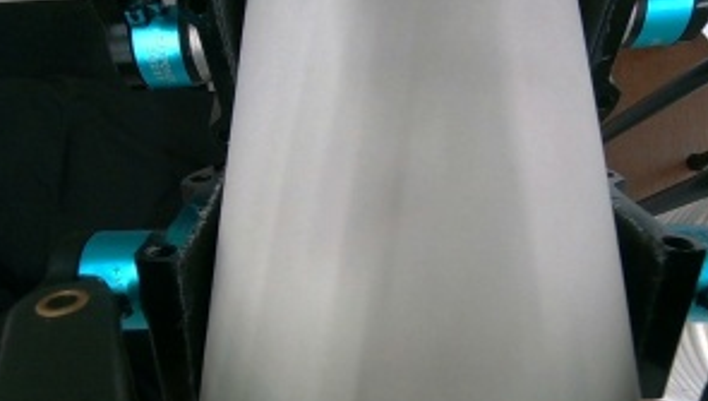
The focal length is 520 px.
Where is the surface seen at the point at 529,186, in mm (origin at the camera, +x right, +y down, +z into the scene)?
(21, -2, 61)

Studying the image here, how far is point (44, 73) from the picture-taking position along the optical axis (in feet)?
1.503

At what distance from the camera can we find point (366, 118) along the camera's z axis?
0.063 m

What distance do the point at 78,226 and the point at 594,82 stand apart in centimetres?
36.2

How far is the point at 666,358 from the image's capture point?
0.076m

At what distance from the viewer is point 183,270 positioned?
6.9 cm

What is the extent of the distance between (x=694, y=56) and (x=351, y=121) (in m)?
0.257

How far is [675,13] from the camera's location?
0.318ft

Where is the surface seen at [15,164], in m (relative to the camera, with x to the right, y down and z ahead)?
(-0.243, -0.026, 0.375)

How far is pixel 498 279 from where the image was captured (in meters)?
0.057

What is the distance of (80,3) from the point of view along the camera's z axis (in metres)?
0.484

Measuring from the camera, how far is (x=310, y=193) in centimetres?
6.1

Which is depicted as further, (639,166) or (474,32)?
(639,166)

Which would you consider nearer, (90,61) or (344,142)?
(344,142)

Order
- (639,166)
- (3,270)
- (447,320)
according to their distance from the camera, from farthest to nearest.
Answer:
(3,270) → (639,166) → (447,320)

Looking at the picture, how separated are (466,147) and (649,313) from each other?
37 mm

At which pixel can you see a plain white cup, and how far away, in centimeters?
(411, 118), 6.2 centimeters
